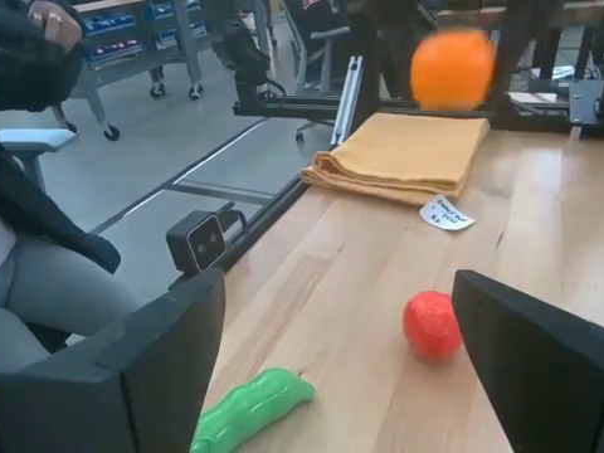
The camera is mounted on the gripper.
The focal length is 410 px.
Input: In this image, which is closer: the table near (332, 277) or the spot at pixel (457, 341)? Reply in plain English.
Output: The spot at pixel (457, 341) is in front.
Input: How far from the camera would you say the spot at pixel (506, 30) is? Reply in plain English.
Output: I'd estimate 0.24 metres.
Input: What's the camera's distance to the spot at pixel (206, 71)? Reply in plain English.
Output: Approximately 5.21 metres.
